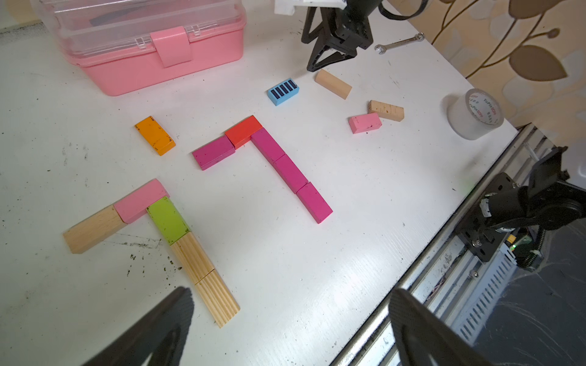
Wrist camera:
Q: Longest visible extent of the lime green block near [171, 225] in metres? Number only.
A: 0.059
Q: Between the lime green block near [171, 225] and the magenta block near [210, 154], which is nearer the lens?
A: lime green block
